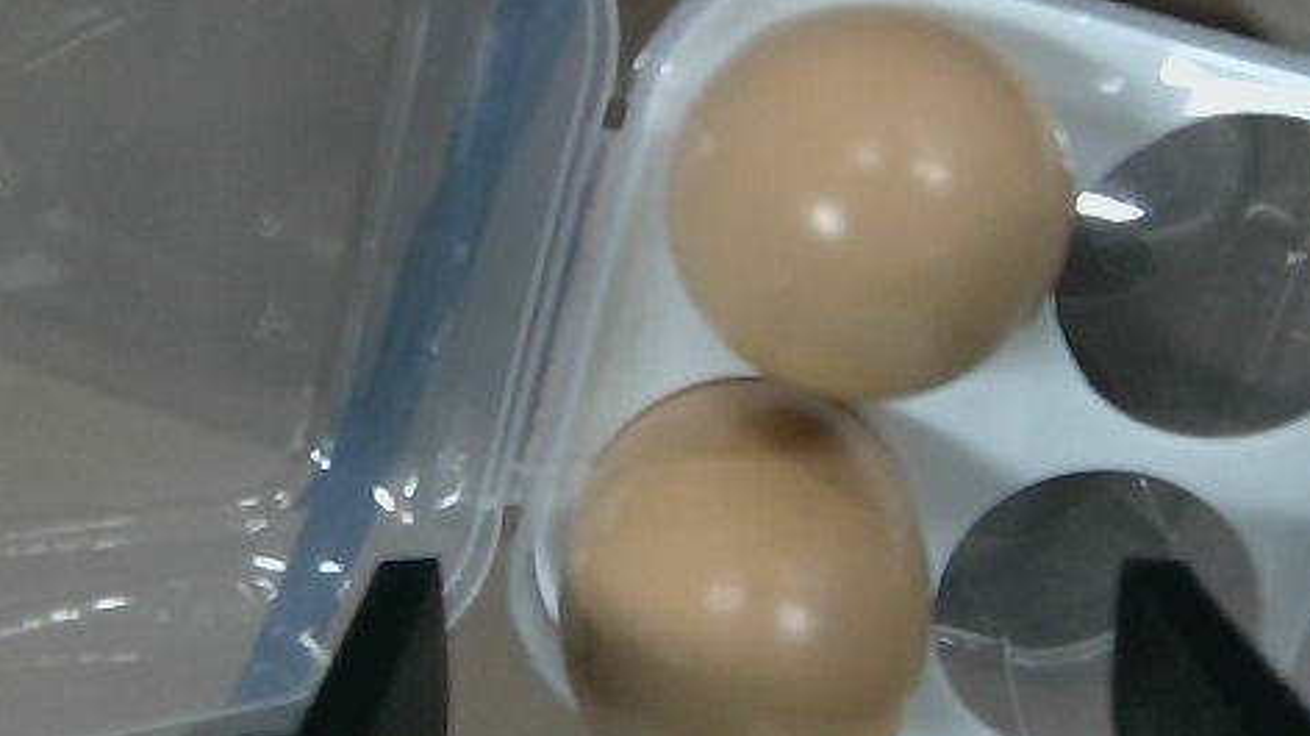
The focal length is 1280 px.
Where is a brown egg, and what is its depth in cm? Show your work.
Location: (747, 579)
Edge pixels: (564, 604), (928, 604)
Apparent size = 928 − 564 = 364 px
True size ≈ 3.9 cm
Depth = focal length × true size ÷ apparent size = 1280 × 3.9 ÷ 364 = 13.7 cm
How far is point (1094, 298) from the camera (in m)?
0.175
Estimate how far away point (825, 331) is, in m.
0.124
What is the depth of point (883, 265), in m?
0.119
